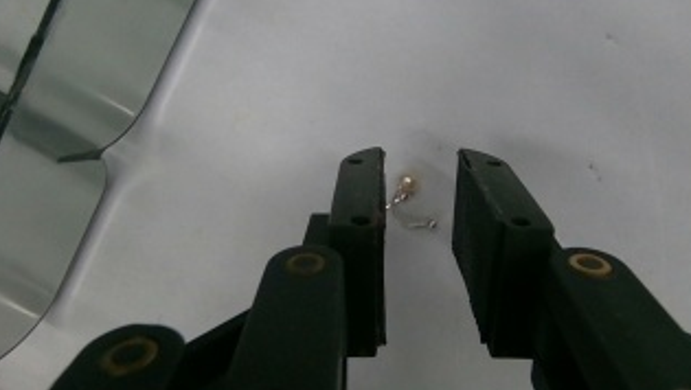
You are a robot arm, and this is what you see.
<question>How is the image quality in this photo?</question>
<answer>It is somewhat soft and grainy, with dull, muted lighting.</answer>
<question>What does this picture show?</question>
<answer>A dark two-fingered gripper is open over a pale surface, with a tiny piece of jewelry with a bead between its fingers and a shiny grey tray-like object at the left edge.</answer>
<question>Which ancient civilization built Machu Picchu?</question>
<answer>The Inca</answer>
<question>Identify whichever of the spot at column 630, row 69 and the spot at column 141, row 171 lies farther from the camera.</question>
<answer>the spot at column 141, row 171</answer>
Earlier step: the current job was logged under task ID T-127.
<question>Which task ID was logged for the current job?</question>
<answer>T-127</answer>
